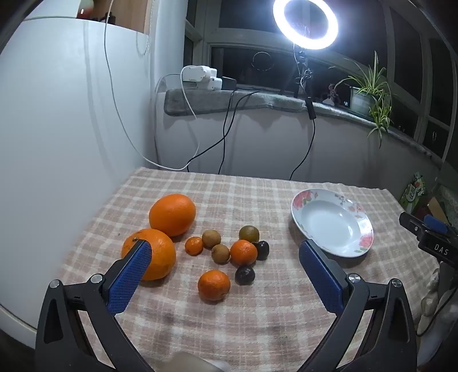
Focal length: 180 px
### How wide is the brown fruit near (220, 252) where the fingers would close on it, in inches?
Around 1.0 inches.

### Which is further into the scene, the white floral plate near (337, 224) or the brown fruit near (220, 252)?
The white floral plate.

